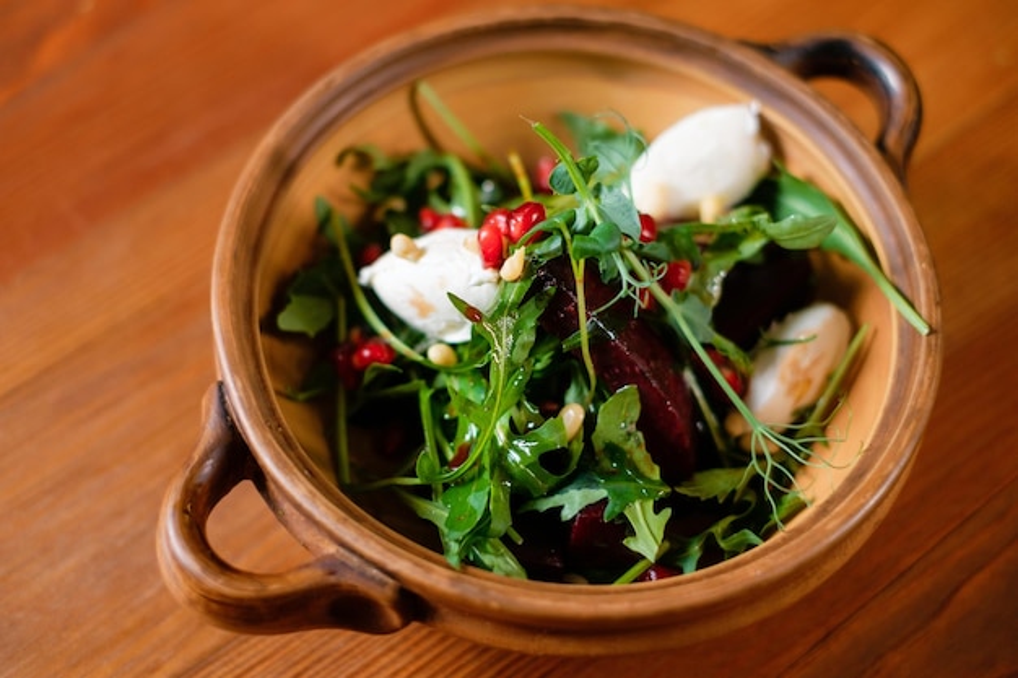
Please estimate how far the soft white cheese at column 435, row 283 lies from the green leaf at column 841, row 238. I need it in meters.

roughly 0.110 meters

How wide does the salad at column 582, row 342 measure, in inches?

Best guess: 6.5 inches.

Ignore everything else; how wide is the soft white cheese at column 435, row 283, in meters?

Close to 0.028 meters.

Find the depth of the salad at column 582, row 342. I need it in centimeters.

37.9 centimeters from the camera.

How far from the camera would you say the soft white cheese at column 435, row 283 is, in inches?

The camera is 15.7 inches from the soft white cheese at column 435, row 283.

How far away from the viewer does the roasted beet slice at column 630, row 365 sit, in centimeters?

I'd say 38.9 centimeters.

